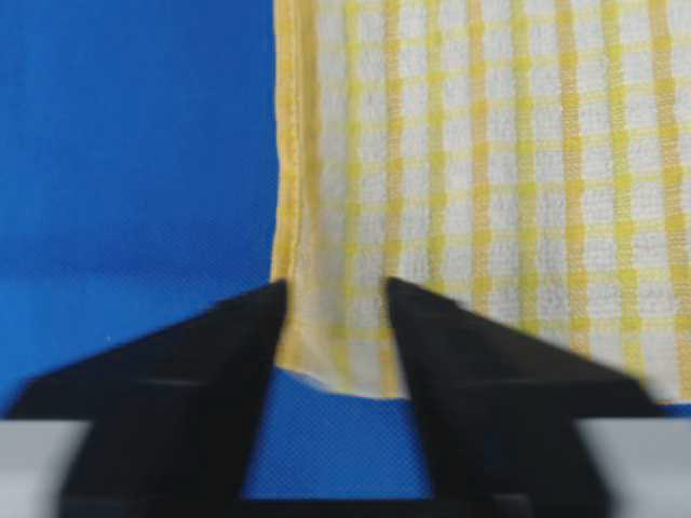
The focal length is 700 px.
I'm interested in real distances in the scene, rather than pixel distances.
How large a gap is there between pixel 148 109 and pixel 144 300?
2.62 inches

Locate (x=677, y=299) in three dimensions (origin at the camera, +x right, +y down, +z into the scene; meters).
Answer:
(0.086, 0.008, 0.180)

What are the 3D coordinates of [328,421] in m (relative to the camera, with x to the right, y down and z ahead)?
(-0.004, 0.045, 0.208)

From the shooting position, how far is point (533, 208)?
19.4cm

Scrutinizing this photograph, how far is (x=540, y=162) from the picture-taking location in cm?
19.6

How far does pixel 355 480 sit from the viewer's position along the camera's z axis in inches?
8.00

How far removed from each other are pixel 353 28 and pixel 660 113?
0.093 meters

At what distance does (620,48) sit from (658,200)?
4.5 centimetres

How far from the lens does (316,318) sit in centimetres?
20.5

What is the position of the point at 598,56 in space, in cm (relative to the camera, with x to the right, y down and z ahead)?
(7.3, -6.0, 19.7)

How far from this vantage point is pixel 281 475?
0.688ft

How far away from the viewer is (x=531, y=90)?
0.200m

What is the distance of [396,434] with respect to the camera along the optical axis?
202mm

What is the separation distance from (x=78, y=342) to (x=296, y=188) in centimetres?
9.3

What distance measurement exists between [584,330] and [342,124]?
9.2 cm

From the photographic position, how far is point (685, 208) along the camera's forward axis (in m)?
0.183

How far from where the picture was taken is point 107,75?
0.250 metres

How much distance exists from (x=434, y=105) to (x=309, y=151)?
0.040 meters
